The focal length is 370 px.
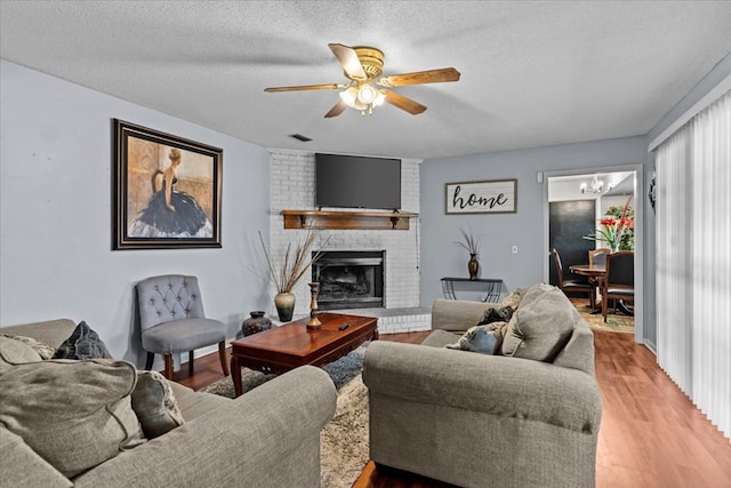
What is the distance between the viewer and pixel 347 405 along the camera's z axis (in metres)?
2.58

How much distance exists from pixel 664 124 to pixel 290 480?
4.17 meters

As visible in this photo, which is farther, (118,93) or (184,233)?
(184,233)

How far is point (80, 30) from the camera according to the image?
6.59 ft

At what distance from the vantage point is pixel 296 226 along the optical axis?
15.6 feet

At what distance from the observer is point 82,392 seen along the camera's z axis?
842 millimetres

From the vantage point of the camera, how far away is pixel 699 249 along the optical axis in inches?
101

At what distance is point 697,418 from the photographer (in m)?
2.42

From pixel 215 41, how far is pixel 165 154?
64.5 inches

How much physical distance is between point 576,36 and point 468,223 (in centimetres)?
309

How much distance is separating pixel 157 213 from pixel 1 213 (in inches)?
42.6

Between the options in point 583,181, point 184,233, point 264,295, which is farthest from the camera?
point 583,181

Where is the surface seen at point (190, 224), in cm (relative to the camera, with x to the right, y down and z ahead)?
(-173, -19, 365)

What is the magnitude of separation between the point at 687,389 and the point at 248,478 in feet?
10.7

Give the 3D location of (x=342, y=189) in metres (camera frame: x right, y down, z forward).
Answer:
(-0.31, -0.72, 4.84)

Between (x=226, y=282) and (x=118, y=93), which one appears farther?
(x=226, y=282)

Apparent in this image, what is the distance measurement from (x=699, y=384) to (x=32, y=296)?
15.0 feet

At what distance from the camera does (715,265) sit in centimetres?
236

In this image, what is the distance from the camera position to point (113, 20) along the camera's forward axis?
1.91 metres

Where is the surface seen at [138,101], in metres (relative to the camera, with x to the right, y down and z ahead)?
(-1.88, -1.18, 3.07)

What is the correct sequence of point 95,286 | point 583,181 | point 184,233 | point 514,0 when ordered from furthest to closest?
point 583,181, point 184,233, point 95,286, point 514,0

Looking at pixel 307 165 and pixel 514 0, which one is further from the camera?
pixel 307 165

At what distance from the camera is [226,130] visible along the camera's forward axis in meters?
3.92
